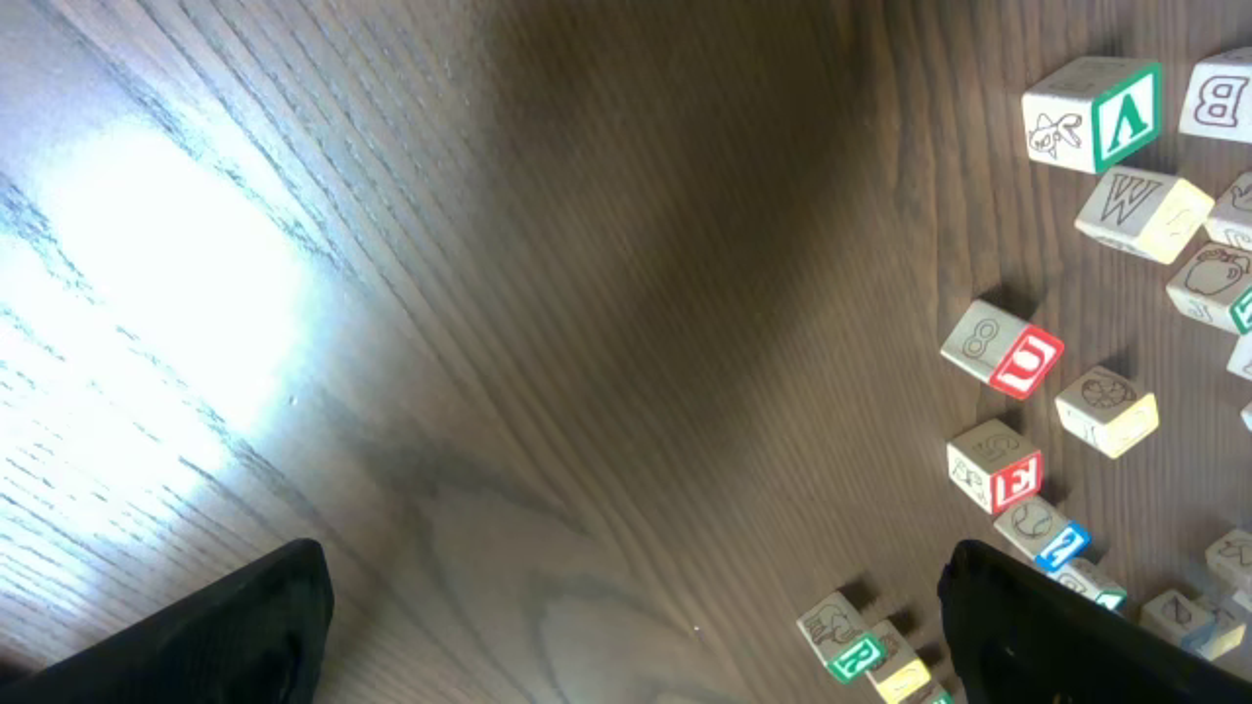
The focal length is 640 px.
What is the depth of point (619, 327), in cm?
24.2
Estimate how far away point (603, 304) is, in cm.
23.6
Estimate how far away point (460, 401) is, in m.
0.237
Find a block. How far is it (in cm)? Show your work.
Position in the image: (1092, 114)
Edges: (1093, 57), (1093, 173)
Apparent size = 173 - 57 = 116 px
Real size ≈ 4.5 cm
Distance = focal length * real size / apparent size = 640 * 4.5 / 116 = 24.8 cm
